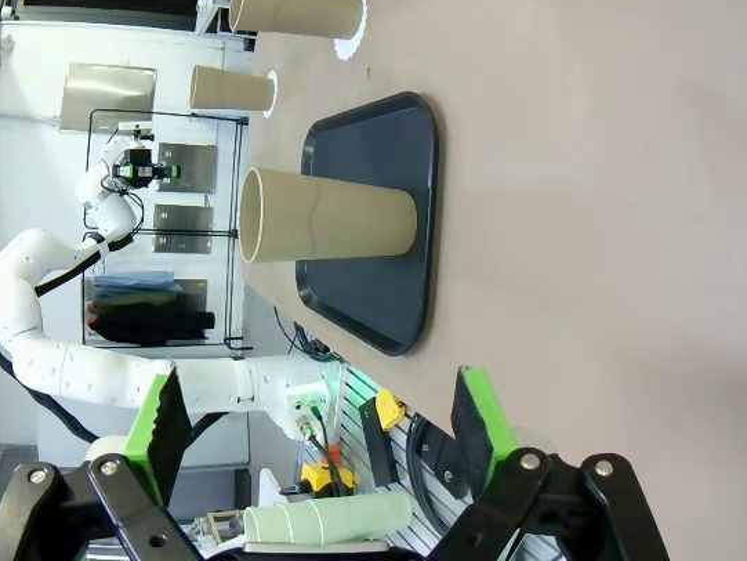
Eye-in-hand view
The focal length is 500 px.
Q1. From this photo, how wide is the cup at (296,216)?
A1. 2.8in.

